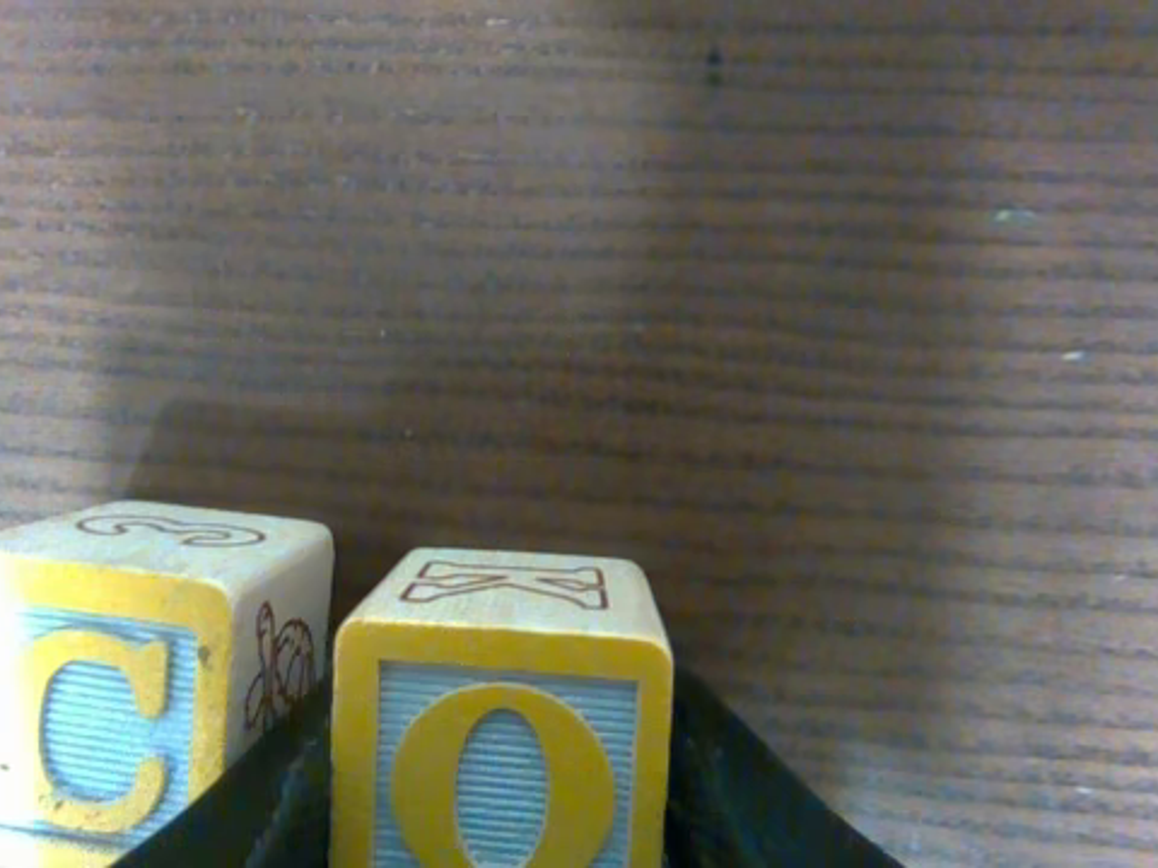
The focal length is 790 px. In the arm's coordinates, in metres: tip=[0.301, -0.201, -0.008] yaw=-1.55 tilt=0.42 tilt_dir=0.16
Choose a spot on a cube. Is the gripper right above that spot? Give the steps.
Cube: pixel (505, 659)
Where the gripper would land: (495, 711)
Gap right in the image ≈ 0.003 m
Gap up in the image ≈ 0.015 m
Image right, in the arm's axes = (cos(yaw), sin(yaw)) = (cos(-1.55), sin(-1.55)) = (0.021, -1.000)
Image up, in the arm's axes = (-sin(yaw), cos(yaw)) = (1.000, 0.021)
Move = gap right * image right + gap up * image up = 0.003 * (0.021, -1.000) + 0.015 * (1.000, 0.021) = (0.015, -0.003) m
Target = tip + move = (0.301, -0.201) + (0.015, -0.003) = (0.316, -0.204) m
Distance to move = sqrt(0.015^2 + (-0.003)^2) = 0.015 m
Lined up (within 0.02 m)? 0.015 < 0.02, so yes
